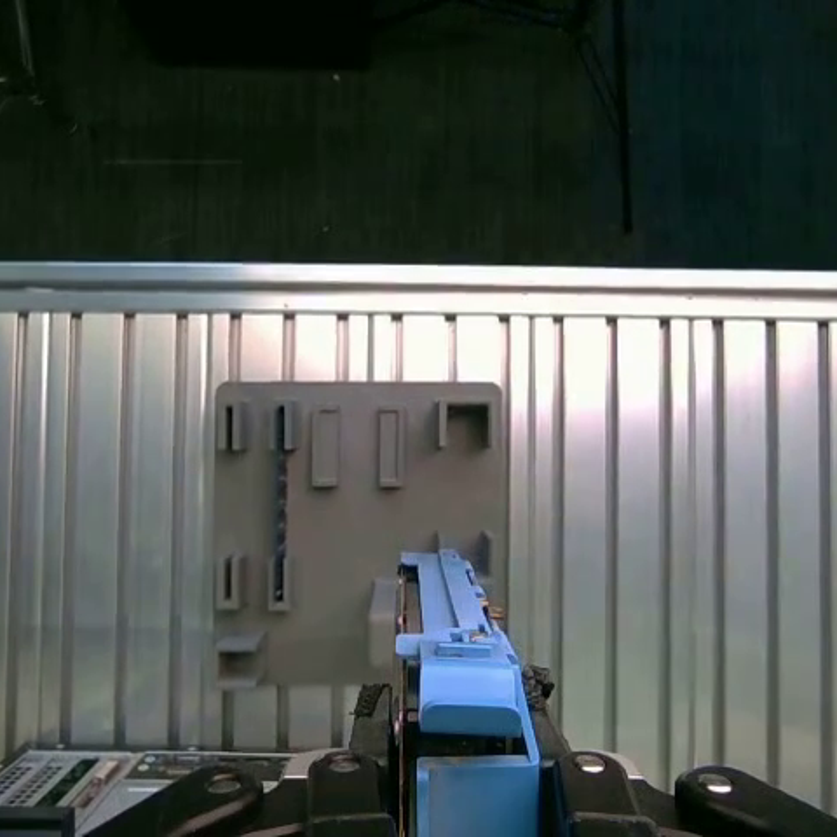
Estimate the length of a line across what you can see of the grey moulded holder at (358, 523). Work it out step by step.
Physical size ~ 21.0 cm
Edges: (213, 535), (506, 535)
Apparent size = 506 - 213 = 293 px
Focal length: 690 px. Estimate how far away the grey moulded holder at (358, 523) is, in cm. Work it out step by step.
Depth = focal length * physical size / apparent size = 690 * 21.0 / 293 = 49.5 cm
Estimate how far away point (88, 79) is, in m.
1.312
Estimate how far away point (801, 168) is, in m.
1.331
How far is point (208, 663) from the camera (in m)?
0.498
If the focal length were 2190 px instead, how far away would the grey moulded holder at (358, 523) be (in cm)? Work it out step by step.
Depth = focal length * physical size / apparent size = 2190 * 21.0 / 293 = 157.0 cm
